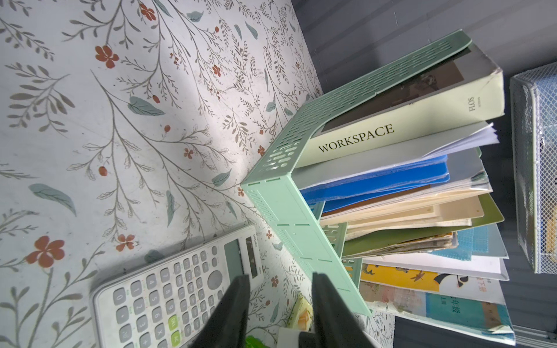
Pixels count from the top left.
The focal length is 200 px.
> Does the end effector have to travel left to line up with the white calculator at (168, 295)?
yes
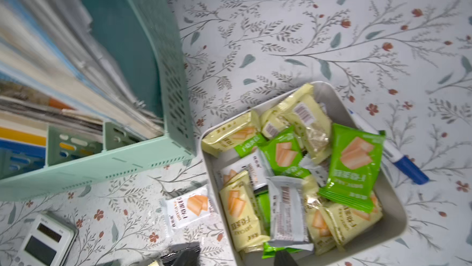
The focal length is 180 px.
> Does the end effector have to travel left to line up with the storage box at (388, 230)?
no
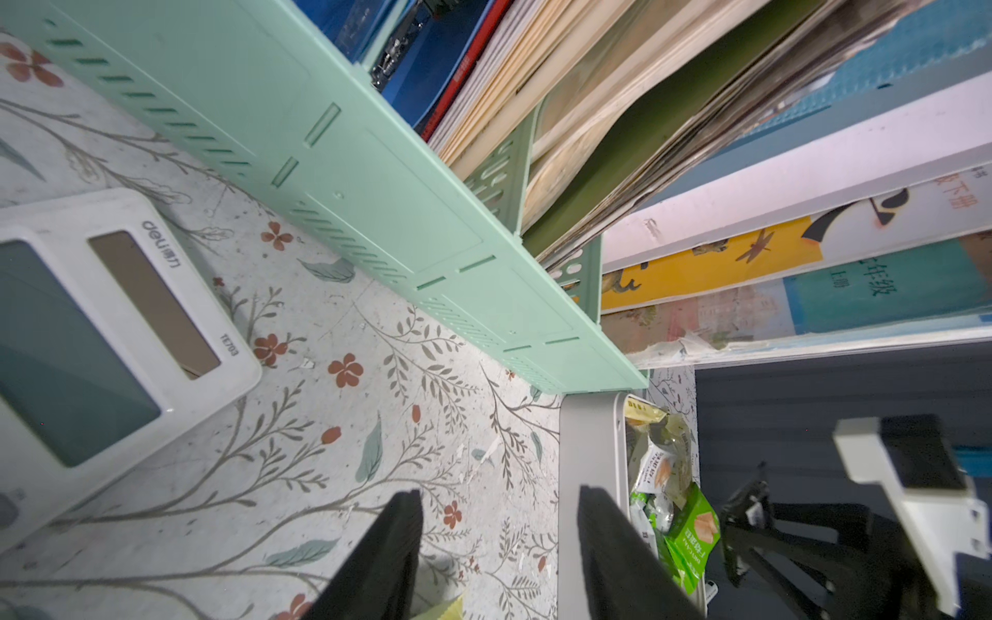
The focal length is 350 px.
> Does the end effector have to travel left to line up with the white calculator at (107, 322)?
yes
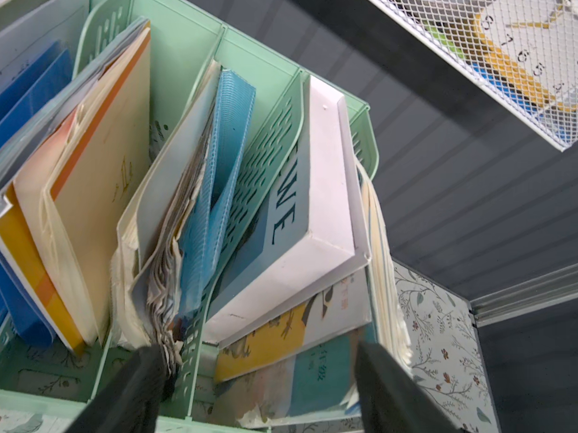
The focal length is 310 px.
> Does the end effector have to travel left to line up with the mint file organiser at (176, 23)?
yes
